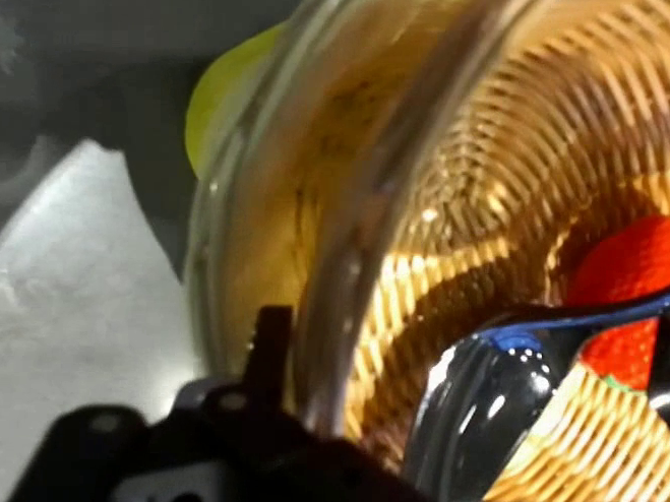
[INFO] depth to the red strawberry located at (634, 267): 9 in.
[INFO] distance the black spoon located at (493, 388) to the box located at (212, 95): 5 in.
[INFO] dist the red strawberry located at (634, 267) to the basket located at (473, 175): 2 in.
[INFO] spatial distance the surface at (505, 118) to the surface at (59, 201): 5 in.
